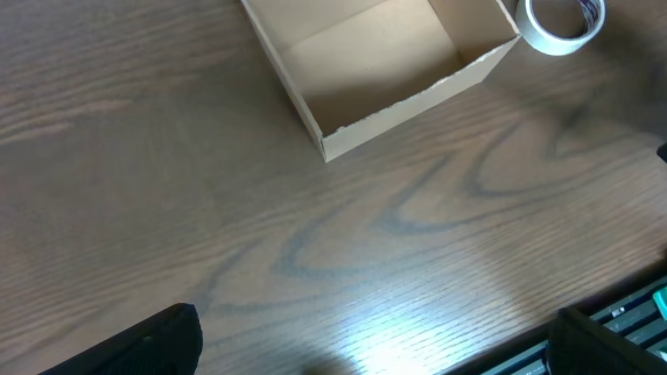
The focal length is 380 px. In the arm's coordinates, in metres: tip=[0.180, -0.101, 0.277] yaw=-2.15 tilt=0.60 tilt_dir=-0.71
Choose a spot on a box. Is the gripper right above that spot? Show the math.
Box: at (378, 47)
Spot straight below the gripper: (346, 266)
Gap right in the image ≈ 0.030 m
Gap up in the image ≈ 0.234 m
Image right, in the arm's axes = (cos(yaw), sin(yaw)) = (cos(-2.15), sin(-2.15)) = (-0.547, -0.837)
Image up, in the arm's axes = (-sin(yaw), cos(yaw)) = (0.837, -0.547)
Move = gap right × image right + gap up × image up = 0.030 × (-0.547, -0.837) + 0.234 × (0.837, -0.547) = (0.179, -0.153) m
Target = tip + move = (0.180, -0.101) + (0.179, -0.153) = (0.359, -0.254) m
Length of the move = √(0.179² + (-0.153)²) = 0.235 m
Lined up (within 0.02 m)? 0.235 ≥ 0.02, so no
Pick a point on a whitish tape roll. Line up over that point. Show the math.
Whitish tape roll: at (554, 46)
Spot straight below the gripper: (346, 266)
Gap right in the image ≈ 0.218 m
Gap up in the image ≈ 0.235 m
Image right, in the arm's axes = (cos(yaw), sin(yaw)) = (cos(-2.15), sin(-2.15)) = (-0.547, -0.837)
Image up, in the arm's axes = (-sin(yaw), cos(yaw)) = (0.837, -0.547)
Move = gap right × image right + gap up × image up = 0.218 × (-0.547, -0.837) + 0.235 × (0.837, -0.547) = (0.077, -0.311) m
Target = tip + move = (0.180, -0.101) + (0.077, -0.311) = (0.257, -0.412) m
Length of the move = √(0.077² + (-0.311)²) = 0.320 m
Already lined up (within 0.02 m)? 0.320 ≥ 0.02, so no
